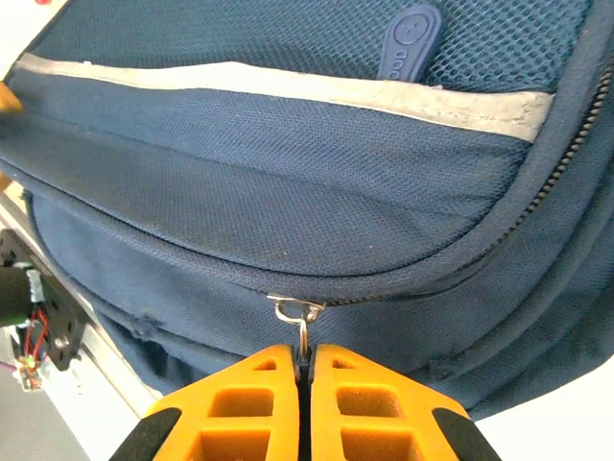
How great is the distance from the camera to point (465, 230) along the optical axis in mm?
104

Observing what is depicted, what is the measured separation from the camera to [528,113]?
102 millimetres

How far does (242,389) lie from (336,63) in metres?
0.109

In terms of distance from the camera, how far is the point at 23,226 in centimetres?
43.5

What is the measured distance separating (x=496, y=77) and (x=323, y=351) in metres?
0.091

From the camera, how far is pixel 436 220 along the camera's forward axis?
10.8 centimetres

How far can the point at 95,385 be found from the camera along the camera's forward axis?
36.5 cm

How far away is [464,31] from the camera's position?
113 millimetres

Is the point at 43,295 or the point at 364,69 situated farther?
the point at 43,295

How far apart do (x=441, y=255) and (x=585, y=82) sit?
2.31 inches

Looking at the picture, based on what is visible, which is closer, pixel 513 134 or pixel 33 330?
pixel 513 134

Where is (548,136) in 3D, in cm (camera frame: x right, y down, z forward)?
(6.5, -2.5, 10.0)

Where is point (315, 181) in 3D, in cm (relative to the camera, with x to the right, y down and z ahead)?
(0.2, -1.6, 12.6)

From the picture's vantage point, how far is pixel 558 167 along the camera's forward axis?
0.329 ft

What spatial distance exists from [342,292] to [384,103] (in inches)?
2.35

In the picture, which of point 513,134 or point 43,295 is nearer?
point 513,134

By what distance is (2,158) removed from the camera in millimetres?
155

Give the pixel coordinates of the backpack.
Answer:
[289,192]
